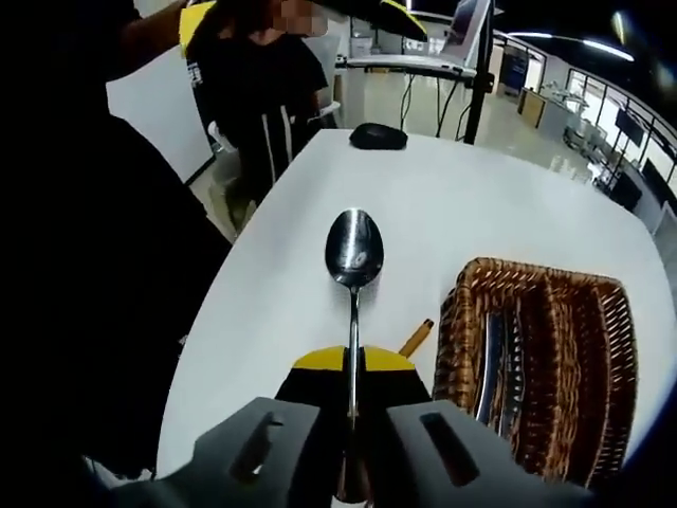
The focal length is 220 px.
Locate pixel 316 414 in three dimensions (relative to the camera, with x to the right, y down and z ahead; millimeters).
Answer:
(-11, 53, 55)

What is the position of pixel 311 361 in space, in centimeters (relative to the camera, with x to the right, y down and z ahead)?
(-1.8, 5.3, 9.3)

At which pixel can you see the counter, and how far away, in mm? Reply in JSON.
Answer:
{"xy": [444, 212], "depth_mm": 252}

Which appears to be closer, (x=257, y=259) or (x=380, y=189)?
(x=257, y=259)

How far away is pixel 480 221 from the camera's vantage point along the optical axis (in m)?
0.240

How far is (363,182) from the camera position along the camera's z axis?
0.955 ft

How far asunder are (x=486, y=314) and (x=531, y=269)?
0.185ft

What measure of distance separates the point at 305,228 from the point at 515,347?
9.57 inches

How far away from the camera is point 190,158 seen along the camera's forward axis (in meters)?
1.692

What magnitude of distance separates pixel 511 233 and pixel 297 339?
266mm

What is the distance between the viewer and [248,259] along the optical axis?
0.216 meters

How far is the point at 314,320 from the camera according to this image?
0.574 ft

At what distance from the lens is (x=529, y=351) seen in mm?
127

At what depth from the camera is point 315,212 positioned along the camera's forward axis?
25.7 centimetres

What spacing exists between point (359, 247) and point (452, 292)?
8.9 cm

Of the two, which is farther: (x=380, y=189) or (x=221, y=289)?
(x=380, y=189)

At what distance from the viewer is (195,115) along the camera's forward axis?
152.0cm

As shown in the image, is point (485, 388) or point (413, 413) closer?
point (413, 413)
